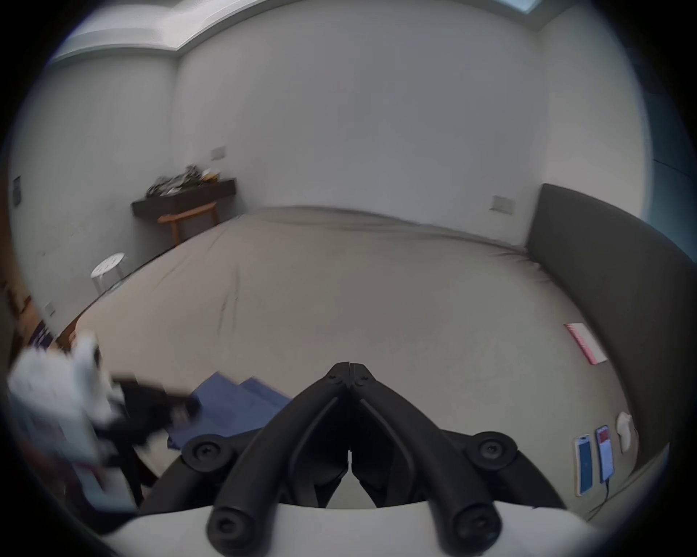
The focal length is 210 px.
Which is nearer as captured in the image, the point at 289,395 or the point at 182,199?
the point at 289,395

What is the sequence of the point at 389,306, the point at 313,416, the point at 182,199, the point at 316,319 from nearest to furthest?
the point at 313,416, the point at 316,319, the point at 389,306, the point at 182,199

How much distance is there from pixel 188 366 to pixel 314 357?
11.04 inches

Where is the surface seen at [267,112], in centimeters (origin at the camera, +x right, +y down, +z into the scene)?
(-57.6, -119.1, 109.2)

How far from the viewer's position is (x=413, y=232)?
1.095 m

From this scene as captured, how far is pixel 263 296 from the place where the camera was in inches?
21.72

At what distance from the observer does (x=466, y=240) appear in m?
1.073

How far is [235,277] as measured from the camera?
0.624 m

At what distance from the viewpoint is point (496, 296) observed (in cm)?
61.1

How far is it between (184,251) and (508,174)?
6.196 feet

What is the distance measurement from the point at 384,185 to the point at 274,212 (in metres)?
0.752

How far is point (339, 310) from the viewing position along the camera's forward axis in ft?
1.723

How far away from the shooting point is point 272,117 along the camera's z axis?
110.8 centimetres

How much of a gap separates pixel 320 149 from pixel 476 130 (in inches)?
39.94

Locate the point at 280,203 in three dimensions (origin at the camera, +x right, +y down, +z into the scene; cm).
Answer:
(-51.7, -57.7, 145.8)

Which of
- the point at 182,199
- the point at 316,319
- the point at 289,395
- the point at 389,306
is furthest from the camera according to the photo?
the point at 182,199

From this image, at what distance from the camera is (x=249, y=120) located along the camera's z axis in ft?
3.734

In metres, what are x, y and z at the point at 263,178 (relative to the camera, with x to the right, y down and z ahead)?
(-0.652, -0.773, 1.378)

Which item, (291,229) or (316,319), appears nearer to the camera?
(316,319)

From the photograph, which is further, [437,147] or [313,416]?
[437,147]

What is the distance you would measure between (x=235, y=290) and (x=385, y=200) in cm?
106.3

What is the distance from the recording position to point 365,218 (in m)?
1.238

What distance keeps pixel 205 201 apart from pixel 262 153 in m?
0.549
